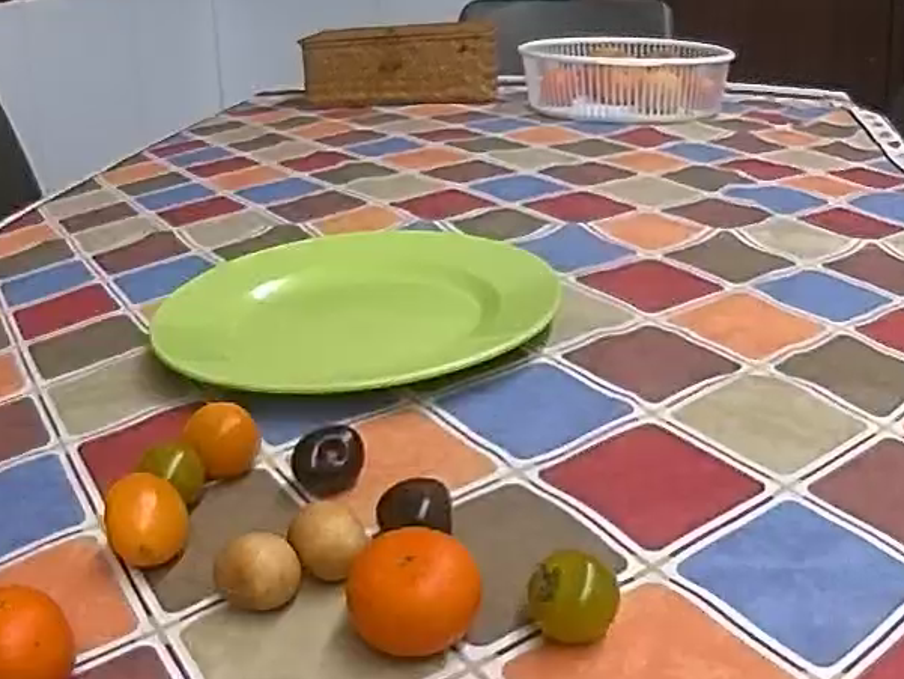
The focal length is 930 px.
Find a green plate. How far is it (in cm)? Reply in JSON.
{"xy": [385, 307], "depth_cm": 51.2}
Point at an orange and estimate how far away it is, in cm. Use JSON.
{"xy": [411, 578], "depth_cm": 26.6}
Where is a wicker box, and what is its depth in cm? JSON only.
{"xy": [361, 62], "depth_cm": 111.9}
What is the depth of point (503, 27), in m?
1.433
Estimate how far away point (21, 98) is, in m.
1.376
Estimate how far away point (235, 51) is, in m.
2.109
